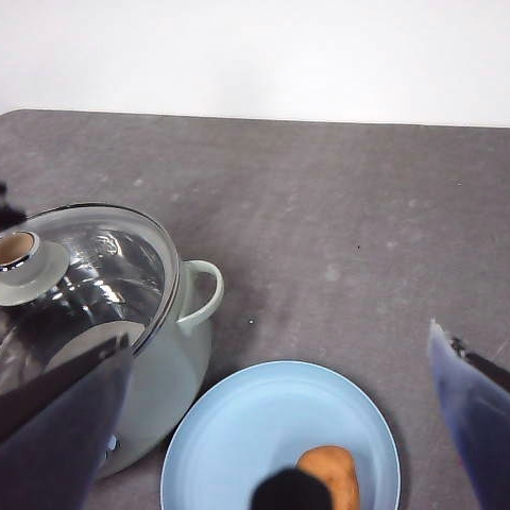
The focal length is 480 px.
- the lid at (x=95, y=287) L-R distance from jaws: left by 20 cm
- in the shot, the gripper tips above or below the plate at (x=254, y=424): above
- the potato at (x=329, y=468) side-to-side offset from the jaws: right by 4 cm
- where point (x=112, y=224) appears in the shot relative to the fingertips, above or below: above
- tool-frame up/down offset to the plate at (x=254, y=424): down by 24 cm
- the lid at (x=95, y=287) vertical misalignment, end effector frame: down by 15 cm
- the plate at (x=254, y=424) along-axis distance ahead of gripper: 25 cm
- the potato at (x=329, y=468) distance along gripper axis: 17 cm
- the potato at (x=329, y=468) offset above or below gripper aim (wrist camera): down by 21 cm
